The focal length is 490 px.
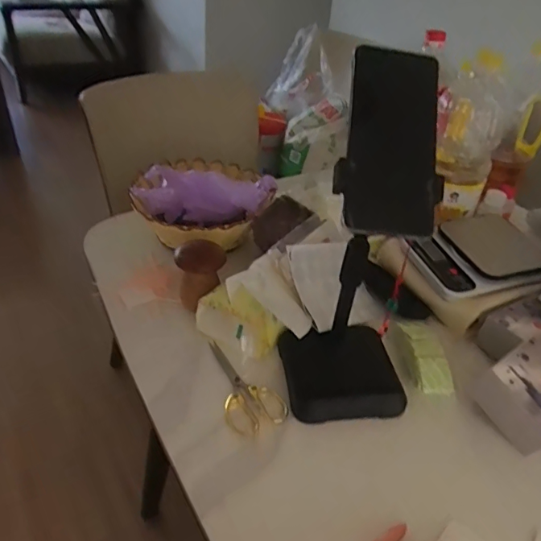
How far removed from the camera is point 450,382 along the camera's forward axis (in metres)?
0.53

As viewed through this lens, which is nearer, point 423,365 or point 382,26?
point 423,365

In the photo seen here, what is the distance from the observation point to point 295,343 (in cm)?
58.5

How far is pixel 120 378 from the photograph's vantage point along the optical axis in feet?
5.04

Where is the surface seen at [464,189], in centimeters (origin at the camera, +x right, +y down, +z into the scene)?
(28.8, -12.0, 72.9)

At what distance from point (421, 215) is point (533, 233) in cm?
45.5

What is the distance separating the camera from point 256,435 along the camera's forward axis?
0.48m

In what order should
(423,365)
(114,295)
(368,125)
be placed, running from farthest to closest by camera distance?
1. (114,295)
2. (423,365)
3. (368,125)

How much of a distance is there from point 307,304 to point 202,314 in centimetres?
12.4

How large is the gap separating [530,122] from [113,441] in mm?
1573

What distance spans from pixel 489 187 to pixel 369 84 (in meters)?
0.45

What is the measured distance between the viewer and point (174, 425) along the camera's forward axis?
19.38 inches

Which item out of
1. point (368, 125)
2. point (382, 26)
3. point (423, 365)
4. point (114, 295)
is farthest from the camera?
point (382, 26)

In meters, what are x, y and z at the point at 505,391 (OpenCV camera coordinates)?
(0.233, 0.120, 0.486)

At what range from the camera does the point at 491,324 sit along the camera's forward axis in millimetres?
581

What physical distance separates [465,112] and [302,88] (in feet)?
2.55

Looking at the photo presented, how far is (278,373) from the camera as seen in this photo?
0.59 m

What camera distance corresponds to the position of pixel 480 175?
0.72m

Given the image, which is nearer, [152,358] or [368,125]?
[368,125]

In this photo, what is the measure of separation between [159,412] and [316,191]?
1.518 feet

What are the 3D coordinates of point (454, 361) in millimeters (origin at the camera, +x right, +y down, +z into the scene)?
(204, 101, 544)

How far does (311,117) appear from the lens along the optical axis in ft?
4.45
